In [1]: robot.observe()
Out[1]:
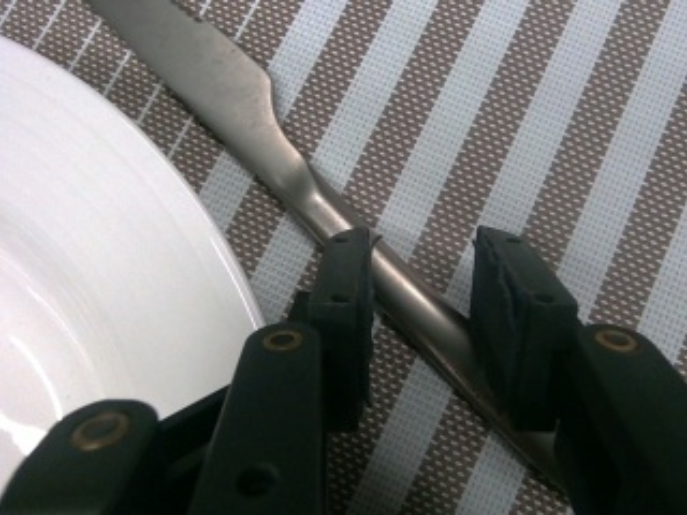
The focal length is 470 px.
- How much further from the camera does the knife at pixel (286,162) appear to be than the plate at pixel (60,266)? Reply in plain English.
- Subtracting the depth of the plate at pixel (60,266) from that of the knife at pixel (286,162) gives 2.2 cm.
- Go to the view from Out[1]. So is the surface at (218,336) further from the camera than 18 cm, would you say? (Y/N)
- N
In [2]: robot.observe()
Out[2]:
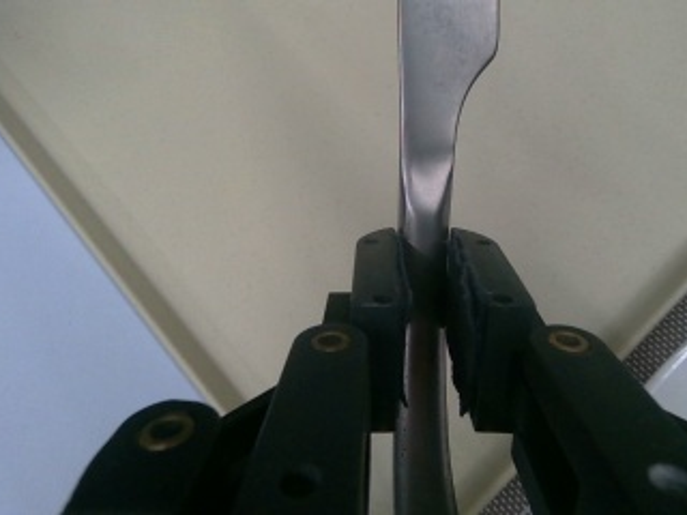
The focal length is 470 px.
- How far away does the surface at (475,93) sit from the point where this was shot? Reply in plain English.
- Relative to the camera, the surface at (475,93) sits at a depth of 18.3 cm.
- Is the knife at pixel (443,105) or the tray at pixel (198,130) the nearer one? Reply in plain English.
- Of the knife at pixel (443,105) and the tray at pixel (198,130), the lower depth value goes to the knife.
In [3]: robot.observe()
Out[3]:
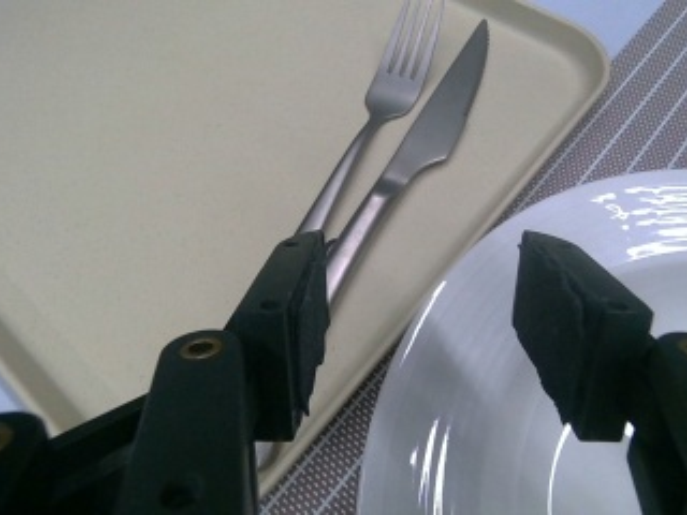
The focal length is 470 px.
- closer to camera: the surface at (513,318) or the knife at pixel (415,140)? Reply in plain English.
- Comparing the surface at (513,318) and the knife at pixel (415,140), the smaller distance from the camera belongs to the surface at (513,318).
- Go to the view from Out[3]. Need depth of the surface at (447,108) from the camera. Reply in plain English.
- The camera sees the surface at (447,108) at a depth of 20.5 cm.
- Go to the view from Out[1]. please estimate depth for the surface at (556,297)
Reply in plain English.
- The distance from the camera to the surface at (556,297) is 7.0 cm.
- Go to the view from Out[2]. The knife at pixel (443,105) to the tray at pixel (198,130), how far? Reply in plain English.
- The estimated distance from the tray at pixel (198,130) to the knife at pixel (443,105) is 14.2 cm.
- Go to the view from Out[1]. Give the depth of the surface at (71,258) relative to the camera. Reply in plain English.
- The camera is separated from the surface at (71,258) by 9.5 cm.
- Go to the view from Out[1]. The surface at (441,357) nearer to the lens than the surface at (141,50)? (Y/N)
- Y
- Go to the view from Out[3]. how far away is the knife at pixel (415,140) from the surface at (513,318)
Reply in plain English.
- The actual distance between the surface at (513,318) and the knife at pixel (415,140) is close to 11.7 cm.
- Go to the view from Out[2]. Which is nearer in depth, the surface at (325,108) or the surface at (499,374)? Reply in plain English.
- The surface at (325,108) and the surface at (499,374) differ in depth, and the closer of them is the surface at (499,374).
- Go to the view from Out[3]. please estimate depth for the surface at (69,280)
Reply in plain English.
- From the lens, the surface at (69,280) is about 18.6 cm away.
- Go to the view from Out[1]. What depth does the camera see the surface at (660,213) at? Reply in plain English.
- From the lens, the surface at (660,213) is about 10.8 cm away.
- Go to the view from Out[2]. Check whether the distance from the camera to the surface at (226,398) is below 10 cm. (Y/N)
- N
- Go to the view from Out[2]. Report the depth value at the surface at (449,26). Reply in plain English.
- From the lens, the surface at (449,26) is about 9.7 cm away.
